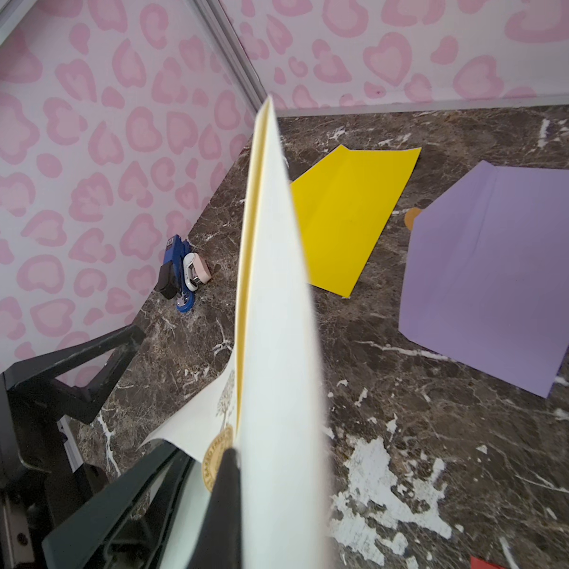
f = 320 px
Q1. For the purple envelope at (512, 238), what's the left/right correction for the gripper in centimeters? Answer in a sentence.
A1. The TCP must translate sideways to align with the purple envelope, by 28 centimetres to the right.

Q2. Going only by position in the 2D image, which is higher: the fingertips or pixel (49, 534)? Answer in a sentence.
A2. The fingertips are higher in the 2D image.

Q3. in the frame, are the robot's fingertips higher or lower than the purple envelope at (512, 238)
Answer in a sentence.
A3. In the frame, the robot's fingertips appear lower than the purple envelope at (512, 238).

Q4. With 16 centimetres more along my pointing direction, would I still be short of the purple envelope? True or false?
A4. true

